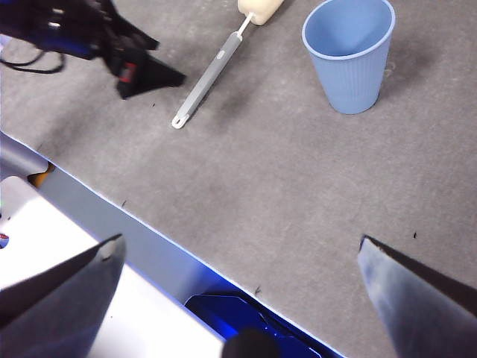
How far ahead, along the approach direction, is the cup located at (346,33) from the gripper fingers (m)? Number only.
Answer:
0.260
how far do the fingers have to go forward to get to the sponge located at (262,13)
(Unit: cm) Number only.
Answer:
41.1
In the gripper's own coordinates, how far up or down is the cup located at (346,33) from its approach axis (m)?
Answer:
0.086 up
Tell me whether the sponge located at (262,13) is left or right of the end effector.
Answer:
right
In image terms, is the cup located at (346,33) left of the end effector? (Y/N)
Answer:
N
